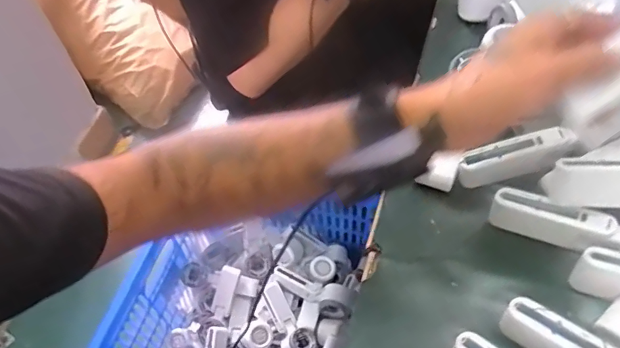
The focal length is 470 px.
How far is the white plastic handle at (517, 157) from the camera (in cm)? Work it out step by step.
Opposite edges: (457, 171), (577, 140)
Physical span ≈ 12.6 cm
Apparent span = √((577 - 457)² + (171 - 140)²) = 124 px
Distance from the camera = focal length × physical span / apparent span = 470 × 12.6 / 124 = 47.8 cm
